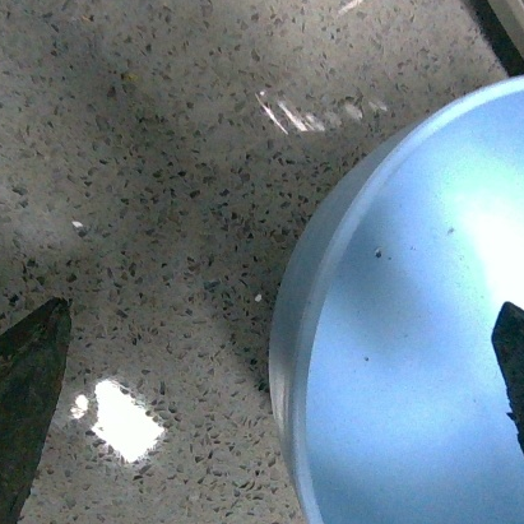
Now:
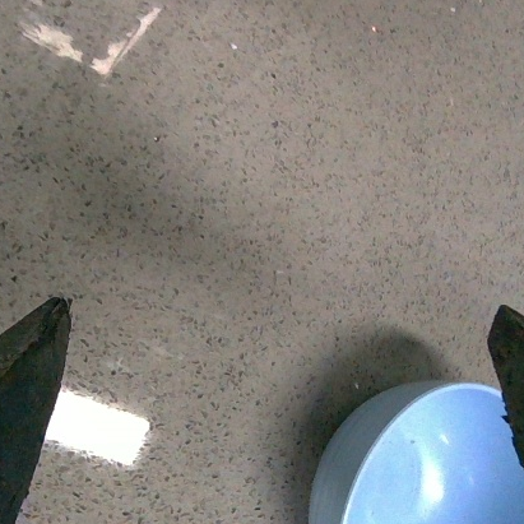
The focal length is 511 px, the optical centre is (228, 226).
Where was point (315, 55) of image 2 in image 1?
out of view
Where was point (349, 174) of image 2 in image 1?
out of view
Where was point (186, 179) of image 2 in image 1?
hidden
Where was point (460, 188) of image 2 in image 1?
out of view
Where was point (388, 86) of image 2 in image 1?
out of view
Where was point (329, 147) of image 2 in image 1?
out of view
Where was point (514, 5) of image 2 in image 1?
out of view
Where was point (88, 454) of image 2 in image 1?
out of view
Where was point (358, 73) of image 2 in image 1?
out of view
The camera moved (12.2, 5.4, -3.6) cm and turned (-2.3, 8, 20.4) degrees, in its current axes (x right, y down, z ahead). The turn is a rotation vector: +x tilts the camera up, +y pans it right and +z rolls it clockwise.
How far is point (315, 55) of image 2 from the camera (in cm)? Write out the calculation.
Match in image 1: out of view, so can't triangulate
Depth ≈ 28.0 cm
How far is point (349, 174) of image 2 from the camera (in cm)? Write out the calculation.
Match in image 1: out of view, so can't triangulate
Depth ≈ 28.5 cm
